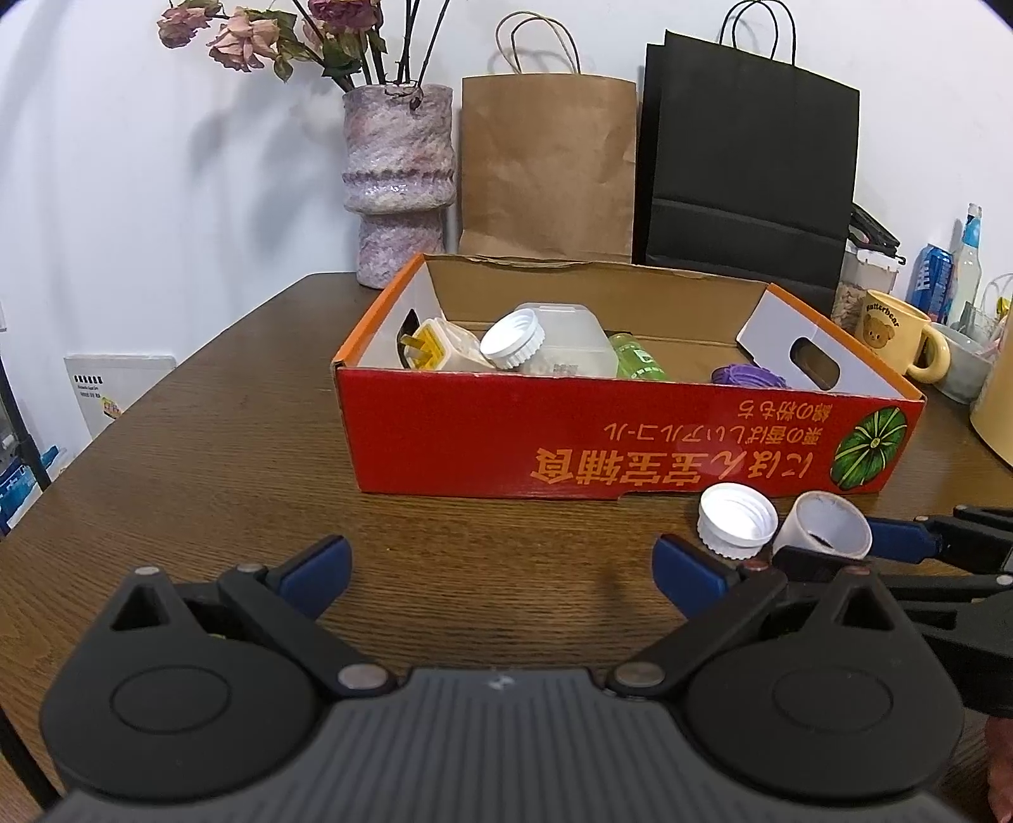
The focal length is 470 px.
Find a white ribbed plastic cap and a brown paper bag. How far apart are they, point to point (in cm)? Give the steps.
White ribbed plastic cap: pixel (515, 338), depth ≈ 28.6 cm
Brown paper bag: pixel (546, 144), depth ≈ 47.1 cm
Difference in the image plane ≈ 27.0 cm
Depth difference = 47.1 - 28.6 = 18.5 cm
Total distance = √(difference in the image plane² + depth difference²) = √(27.0² + 18.5²) = 32.7 cm
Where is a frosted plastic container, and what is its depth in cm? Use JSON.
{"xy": [575, 347], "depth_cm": 30.4}
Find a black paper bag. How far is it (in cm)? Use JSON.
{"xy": [751, 187], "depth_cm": 42.3}
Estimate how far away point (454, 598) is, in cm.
18.3
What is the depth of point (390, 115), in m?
0.410
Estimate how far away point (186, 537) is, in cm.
19.4
